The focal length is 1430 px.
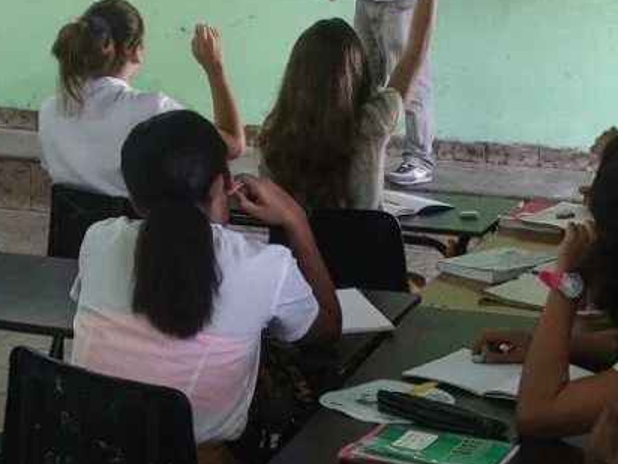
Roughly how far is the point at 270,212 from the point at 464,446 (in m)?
1.06

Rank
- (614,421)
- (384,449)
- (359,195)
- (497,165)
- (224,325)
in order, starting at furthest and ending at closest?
(497,165) > (359,195) > (224,325) > (384,449) > (614,421)

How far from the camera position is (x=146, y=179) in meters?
2.58

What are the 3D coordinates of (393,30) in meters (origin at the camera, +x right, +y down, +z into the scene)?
(0.37, -0.89, 6.37)

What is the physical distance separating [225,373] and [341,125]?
54.1 inches

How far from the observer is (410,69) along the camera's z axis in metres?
4.32

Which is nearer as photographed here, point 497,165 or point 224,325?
point 224,325

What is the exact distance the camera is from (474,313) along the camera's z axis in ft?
10.0

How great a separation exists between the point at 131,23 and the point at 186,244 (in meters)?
1.96

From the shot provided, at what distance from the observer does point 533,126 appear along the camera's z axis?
6.90m

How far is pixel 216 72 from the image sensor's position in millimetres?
4374

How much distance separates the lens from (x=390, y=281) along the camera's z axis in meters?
3.69

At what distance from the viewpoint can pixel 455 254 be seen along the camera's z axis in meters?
3.93

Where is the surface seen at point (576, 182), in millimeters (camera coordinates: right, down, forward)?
(1216, -224, 6590)

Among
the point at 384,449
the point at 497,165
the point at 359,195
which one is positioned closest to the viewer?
the point at 384,449

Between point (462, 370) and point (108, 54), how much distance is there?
7.05 feet

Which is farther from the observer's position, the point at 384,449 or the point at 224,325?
the point at 224,325

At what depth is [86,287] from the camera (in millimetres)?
2638

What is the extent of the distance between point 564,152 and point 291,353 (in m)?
4.27

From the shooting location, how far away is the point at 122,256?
260 centimetres

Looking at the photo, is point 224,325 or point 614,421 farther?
point 224,325

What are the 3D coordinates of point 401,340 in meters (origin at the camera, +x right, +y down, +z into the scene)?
(0.18, 0.21, 2.79)

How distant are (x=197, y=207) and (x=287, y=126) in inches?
52.3
